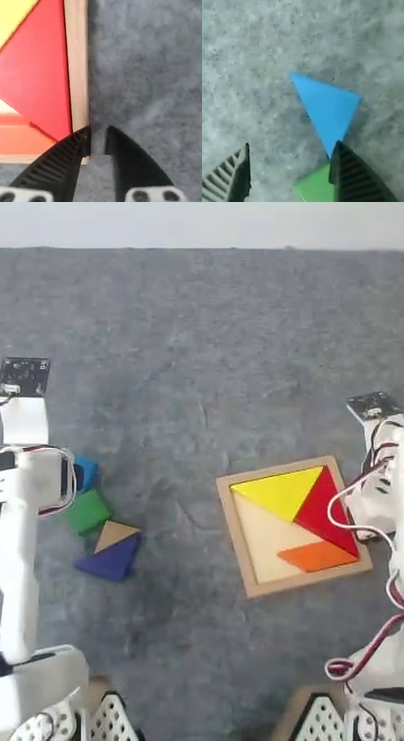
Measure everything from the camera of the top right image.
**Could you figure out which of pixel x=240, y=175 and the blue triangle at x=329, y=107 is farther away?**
The blue triangle at x=329, y=107.

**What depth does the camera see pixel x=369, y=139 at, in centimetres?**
14.2 cm.

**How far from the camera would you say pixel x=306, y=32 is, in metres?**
0.138 m.

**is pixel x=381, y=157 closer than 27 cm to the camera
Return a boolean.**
True

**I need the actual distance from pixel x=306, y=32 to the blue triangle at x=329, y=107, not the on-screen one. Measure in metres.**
0.036 m.

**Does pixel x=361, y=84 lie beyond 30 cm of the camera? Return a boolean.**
False

